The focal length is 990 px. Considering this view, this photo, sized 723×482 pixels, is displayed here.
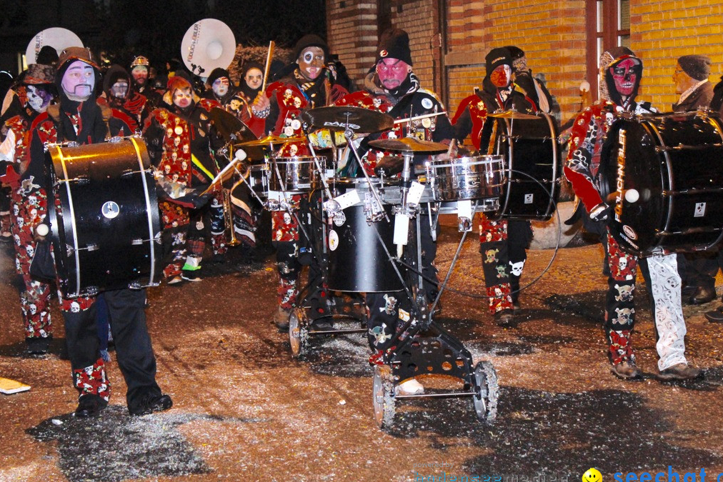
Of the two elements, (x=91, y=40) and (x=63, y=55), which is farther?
(x=91, y=40)

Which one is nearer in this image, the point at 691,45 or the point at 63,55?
the point at 63,55

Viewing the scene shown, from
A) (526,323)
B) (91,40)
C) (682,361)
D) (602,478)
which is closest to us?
(602,478)

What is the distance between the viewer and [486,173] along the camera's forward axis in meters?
5.12

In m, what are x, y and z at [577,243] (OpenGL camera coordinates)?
(2.27, -0.03, -10.39)

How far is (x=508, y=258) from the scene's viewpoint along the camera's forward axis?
7.61m

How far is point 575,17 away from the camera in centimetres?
1124

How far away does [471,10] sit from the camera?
13.2 m

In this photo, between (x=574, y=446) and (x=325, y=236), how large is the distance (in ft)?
6.03

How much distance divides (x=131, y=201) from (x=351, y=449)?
1.73 metres

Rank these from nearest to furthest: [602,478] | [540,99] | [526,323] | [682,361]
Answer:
1. [602,478]
2. [682,361]
3. [526,323]
4. [540,99]

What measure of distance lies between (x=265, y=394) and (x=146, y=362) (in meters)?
0.75

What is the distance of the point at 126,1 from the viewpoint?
2872 cm

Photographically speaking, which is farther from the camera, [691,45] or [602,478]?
[691,45]

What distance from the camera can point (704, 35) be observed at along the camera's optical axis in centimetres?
908

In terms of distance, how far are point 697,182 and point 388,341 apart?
193cm

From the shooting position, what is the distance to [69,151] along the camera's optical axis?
5.27 meters

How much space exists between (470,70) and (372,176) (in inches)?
314

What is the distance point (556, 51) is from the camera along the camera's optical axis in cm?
1140

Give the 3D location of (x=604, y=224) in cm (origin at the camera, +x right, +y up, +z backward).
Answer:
(144, 10, -588)

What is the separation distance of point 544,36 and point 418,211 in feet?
23.1

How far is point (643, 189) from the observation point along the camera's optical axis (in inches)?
213

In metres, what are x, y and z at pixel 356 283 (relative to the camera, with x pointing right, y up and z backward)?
(-0.03, -0.24, -5.47)
